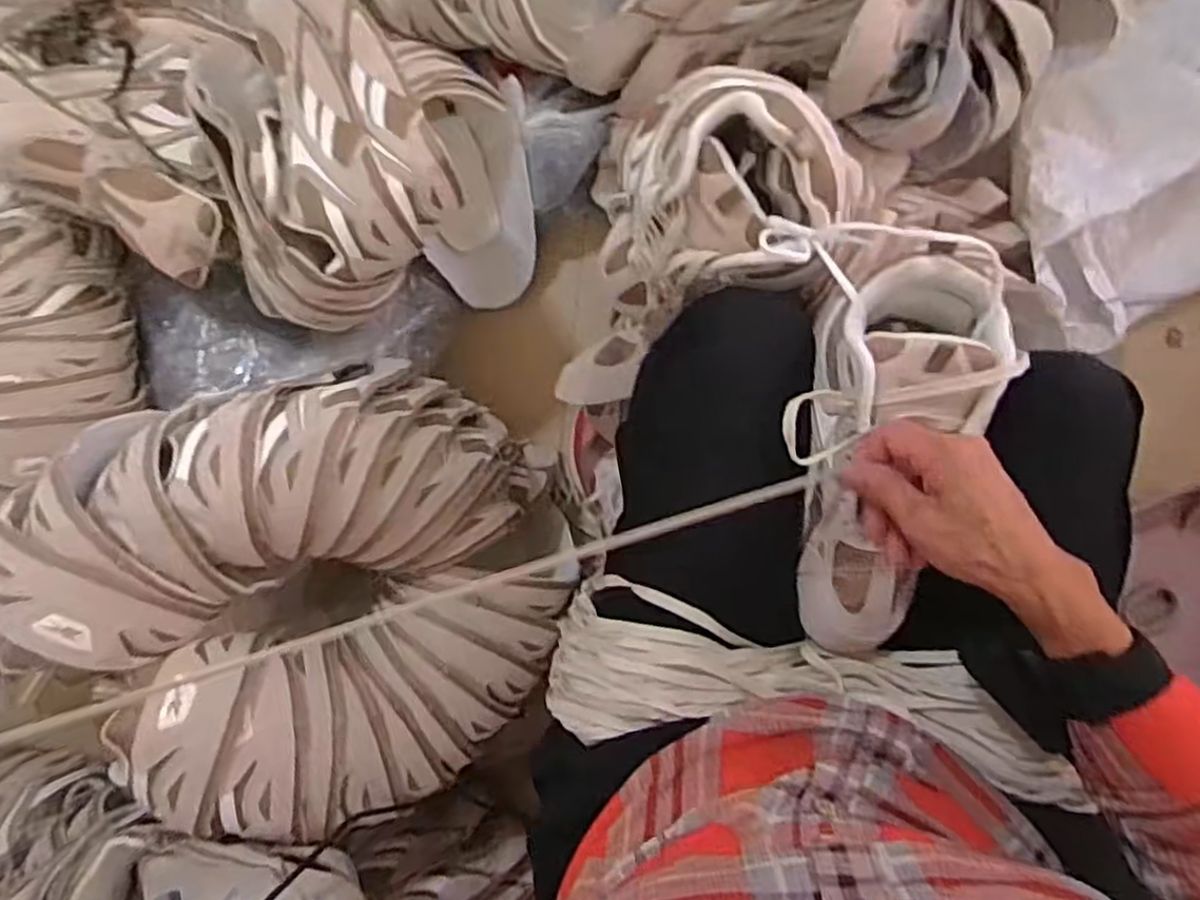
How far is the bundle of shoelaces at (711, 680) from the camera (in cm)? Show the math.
Endpoints: (544, 696), (1076, 771)
Physical span ≈ 35.4 cm
Apparent span = √((1076 − 544)² + (771 − 696)²) = 537 px
Focal length ≈ 760 px
Distance = focal length × physical span / apparent span = 760 × 35.4 / 537 = 50.1 cm
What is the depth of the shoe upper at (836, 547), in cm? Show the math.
Endpoints: (913, 257), (878, 647)
Physical span ≈ 24.6 cm
Apparent span = √((913 − 878)² + (647 − 257)²) = 392 px
Distance = focal length × physical span / apparent span = 760 × 24.6 / 392 = 47.7 cm
